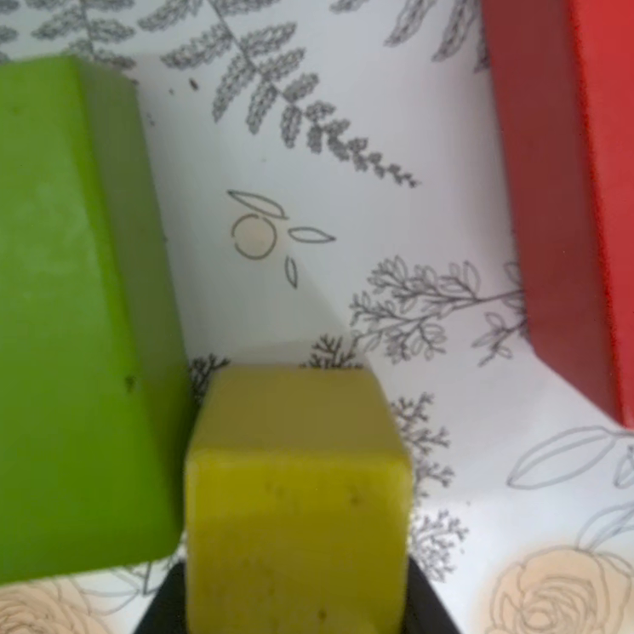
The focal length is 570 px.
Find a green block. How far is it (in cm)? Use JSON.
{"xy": [8, 320], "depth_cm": 6.9}
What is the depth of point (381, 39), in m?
0.092
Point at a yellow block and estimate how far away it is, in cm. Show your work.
Pixel: (295, 504)
Opposite edges: (185, 570), (407, 570)
Span in the image = 407 - 185 = 222 px
Real span ≈ 2.8 cm
Depth = focal length × real span / span in the image = 570 × 2.8 / 222 = 7.2 cm
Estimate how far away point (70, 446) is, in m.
0.072
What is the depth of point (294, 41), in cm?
9.2
